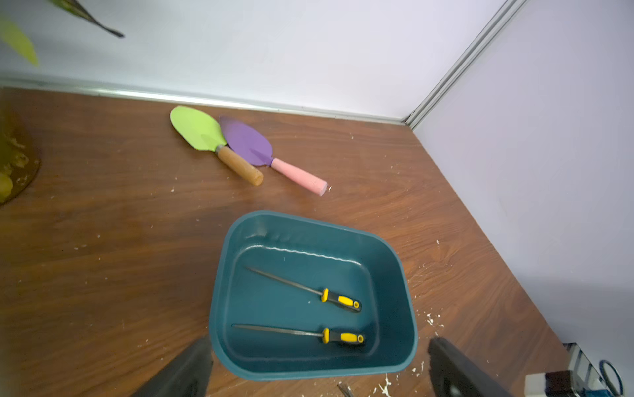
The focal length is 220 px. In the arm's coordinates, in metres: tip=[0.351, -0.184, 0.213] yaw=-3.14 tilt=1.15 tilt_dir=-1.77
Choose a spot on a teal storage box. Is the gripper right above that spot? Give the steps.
Teal storage box: pixel (342, 259)
Going straight down, the gripper lands at: (254, 366)
Error right in the picture ≈ 0.128 m
Error up in the picture ≈ 0.143 m
Picture right, in the arm's axes = (cos(yaw), sin(yaw)) = (cos(-3.14), sin(-3.14)) = (-1.000, -0.002)
Picture up, in the arm's axes = (-sin(yaw), cos(yaw)) = (0.002, -1.000)
Move = error right × picture right + error up × picture up = 0.128 × (-1.000, -0.002) + 0.143 × (0.002, -1.000) = (-0.128, -0.143) m
New position = tip + move = (0.351, -0.184) + (-0.128, -0.143) = (0.223, -0.327) m
Length of the move = √((-0.128)² + (-0.143)²) = 0.192 m
Lined up (within 0.02 m)? 0.192 ≥ 0.02, so no
